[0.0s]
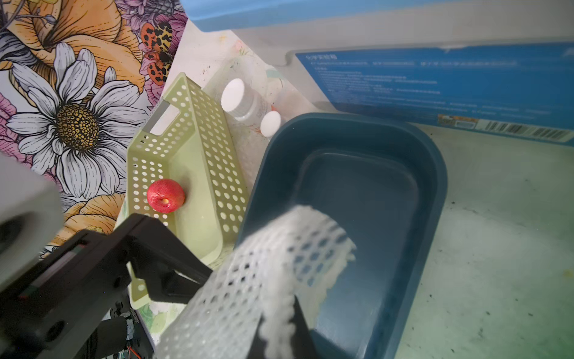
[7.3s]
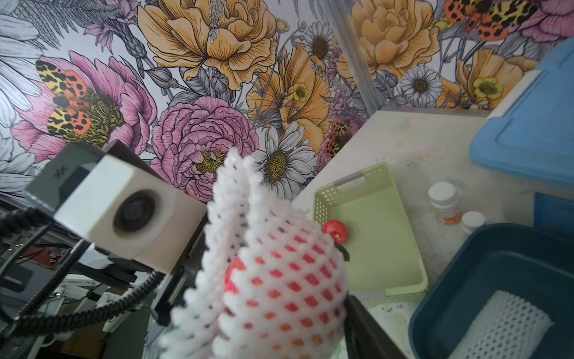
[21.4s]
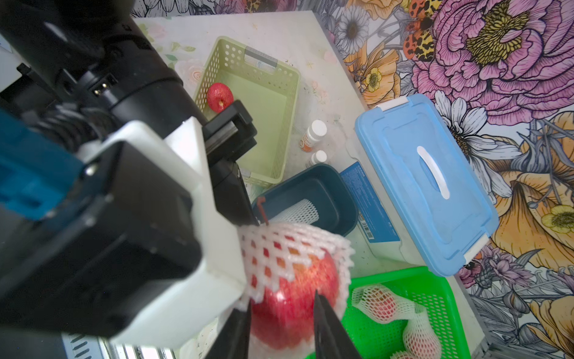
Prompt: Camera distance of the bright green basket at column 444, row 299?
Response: Approx. 0.460 m.

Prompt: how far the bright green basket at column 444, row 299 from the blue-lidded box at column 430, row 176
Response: Approx. 0.266 m.

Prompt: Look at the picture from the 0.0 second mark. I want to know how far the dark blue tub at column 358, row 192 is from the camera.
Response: Approx. 0.231 m.

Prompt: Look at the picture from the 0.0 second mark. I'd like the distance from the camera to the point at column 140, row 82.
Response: Approx. 0.556 m.

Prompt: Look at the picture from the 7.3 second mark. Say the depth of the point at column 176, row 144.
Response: Approx. 0.604 m.

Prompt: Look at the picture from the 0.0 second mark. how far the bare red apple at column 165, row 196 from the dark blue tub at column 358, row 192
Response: Approx. 0.329 m.

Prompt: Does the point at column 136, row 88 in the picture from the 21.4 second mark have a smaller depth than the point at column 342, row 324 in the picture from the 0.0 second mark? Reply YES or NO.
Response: YES.

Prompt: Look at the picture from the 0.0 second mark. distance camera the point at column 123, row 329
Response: Approx. 0.392 m.

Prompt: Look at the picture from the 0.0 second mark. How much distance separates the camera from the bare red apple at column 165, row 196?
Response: Approx. 0.364 m.

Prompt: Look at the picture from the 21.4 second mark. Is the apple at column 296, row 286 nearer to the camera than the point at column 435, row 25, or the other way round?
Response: The apple at column 296, row 286.

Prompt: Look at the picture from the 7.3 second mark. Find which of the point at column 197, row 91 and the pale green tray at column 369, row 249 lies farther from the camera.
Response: The point at column 197, row 91.

